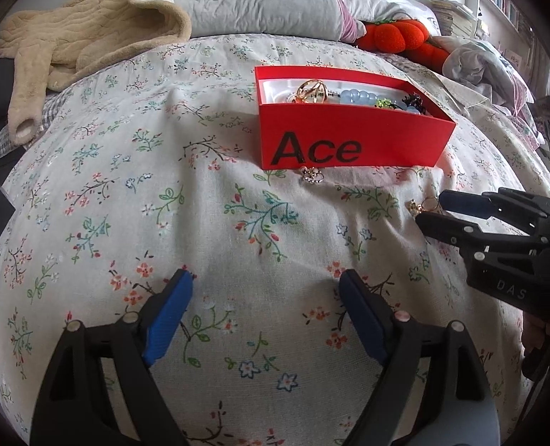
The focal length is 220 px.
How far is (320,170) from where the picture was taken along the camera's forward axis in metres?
0.172

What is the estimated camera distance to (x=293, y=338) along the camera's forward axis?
0.313ft

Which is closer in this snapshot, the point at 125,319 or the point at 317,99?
the point at 125,319

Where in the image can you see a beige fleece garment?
(78, 38)

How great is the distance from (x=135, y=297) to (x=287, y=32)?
814 millimetres

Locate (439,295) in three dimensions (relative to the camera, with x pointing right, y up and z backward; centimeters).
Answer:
(9.2, -4.1, -9.1)

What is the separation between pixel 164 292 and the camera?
0.085 metres

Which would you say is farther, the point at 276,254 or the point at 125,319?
the point at 276,254

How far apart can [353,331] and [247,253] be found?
7.4cm

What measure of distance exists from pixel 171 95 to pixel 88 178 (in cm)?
16.6

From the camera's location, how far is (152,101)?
0.233 meters

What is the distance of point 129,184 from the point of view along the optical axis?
146 millimetres

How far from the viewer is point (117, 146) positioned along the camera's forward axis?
17.5 centimetres

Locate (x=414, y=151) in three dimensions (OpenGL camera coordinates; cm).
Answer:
(12.7, 6.3, -16.0)

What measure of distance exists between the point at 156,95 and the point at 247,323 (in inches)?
13.05

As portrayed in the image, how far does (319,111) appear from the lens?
0.420 ft

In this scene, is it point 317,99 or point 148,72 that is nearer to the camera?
point 317,99

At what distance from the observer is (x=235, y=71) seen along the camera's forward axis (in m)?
0.326

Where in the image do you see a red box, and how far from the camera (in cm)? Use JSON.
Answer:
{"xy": [345, 141], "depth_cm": 15.1}

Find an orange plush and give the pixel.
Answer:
[395, 34]
